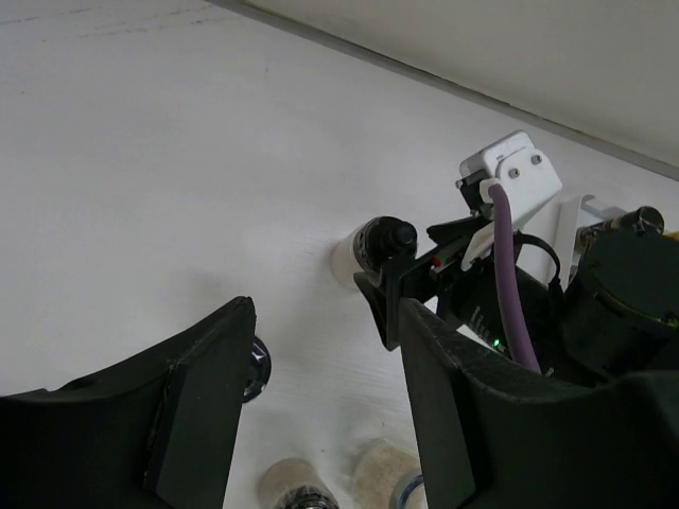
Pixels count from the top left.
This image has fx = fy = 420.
[request] Quick one: depth of the point at <260, 124> in centimetres? Digits only.
[reply] 49.1
[request] As seen in the photo, which lies farther from the camera: the point at <458, 260> or the point at <197, 348>?
[reply] point at <458, 260>
[request] The point at <351, 22>: more than 20cm from the lens or not?
[reply] yes
[request] distance camera the point at <129, 87>
Use centimetres. Digits only.
[reply] 45.9
